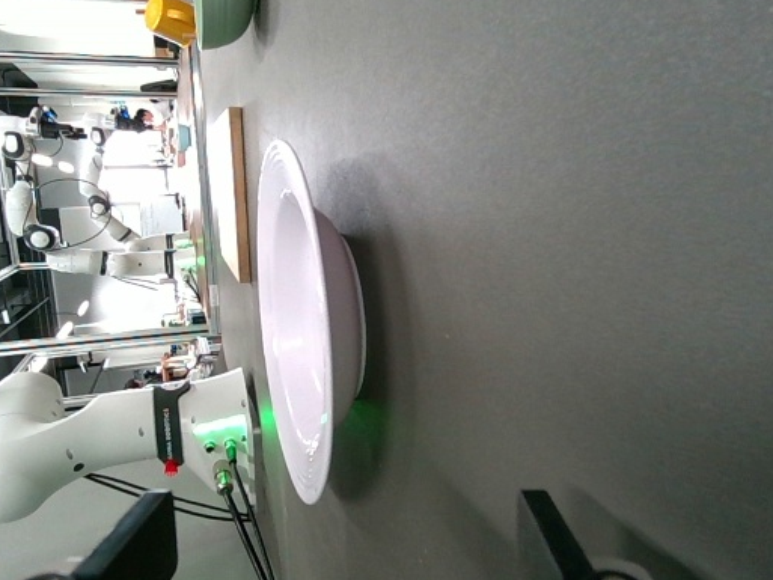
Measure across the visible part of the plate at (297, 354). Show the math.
Real span ≈ 15.5 cm
Opposite edges: (298, 158), (327, 476)
Span in the image = sqrt((327 - 298)^2 + (476 - 158)^2) = 319 px
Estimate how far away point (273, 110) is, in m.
0.532
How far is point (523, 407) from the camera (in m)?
0.175
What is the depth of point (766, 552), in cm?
10.3
